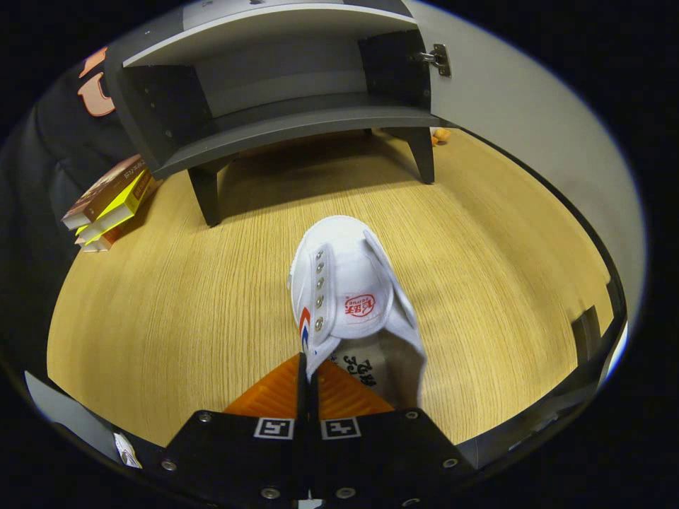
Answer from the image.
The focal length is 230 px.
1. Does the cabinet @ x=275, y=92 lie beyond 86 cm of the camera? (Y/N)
N.
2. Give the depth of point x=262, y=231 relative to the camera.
Approximately 27.4 cm.
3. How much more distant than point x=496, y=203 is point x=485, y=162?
Approximately 9.1 cm.
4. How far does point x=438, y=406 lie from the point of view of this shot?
Approximately 14.0 cm.
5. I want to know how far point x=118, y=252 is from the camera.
Approximately 27.5 cm.
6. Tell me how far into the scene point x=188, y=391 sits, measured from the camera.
Approximately 14.7 cm.
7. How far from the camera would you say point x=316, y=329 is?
Approximately 12.4 cm.
